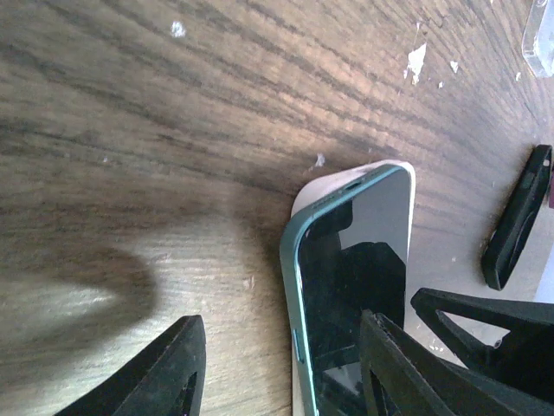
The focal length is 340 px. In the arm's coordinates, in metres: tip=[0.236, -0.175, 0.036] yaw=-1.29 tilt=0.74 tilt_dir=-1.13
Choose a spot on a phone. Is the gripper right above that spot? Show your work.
Phone: pixel (344, 242)
Spot straight below the gripper: (222, 291)
Offset right in the image ≈ 0.040 m
Offset up in the image ≈ 0.013 m
Image right, in the arm's axes = (cos(yaw), sin(yaw)) = (cos(-1.29), sin(-1.29)) = (0.277, -0.961)
Image up, in the arm's axes = (-sin(yaw), cos(yaw)) = (0.961, 0.277)
Move = offset right · image right + offset up · image up = 0.040 · (0.277, -0.961) + 0.013 · (0.961, 0.277) = (0.024, -0.035) m
New position = tip + move = (0.236, -0.175) + (0.024, -0.035) = (0.260, -0.210) m
Length of the move = √(0.024² + (-0.035)²) = 0.042 m
Lined up (within 0.02 m)? 0.042 ≥ 0.02, so no
